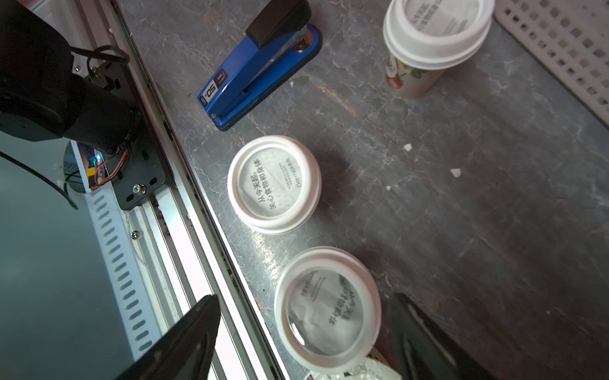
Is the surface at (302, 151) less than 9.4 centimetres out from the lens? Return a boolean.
false

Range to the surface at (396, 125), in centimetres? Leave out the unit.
22.2

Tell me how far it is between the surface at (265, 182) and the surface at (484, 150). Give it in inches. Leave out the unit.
8.2

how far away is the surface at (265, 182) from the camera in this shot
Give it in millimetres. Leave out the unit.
169

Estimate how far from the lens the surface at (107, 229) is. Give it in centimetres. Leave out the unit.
26.2

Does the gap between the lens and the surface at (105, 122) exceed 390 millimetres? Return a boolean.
false

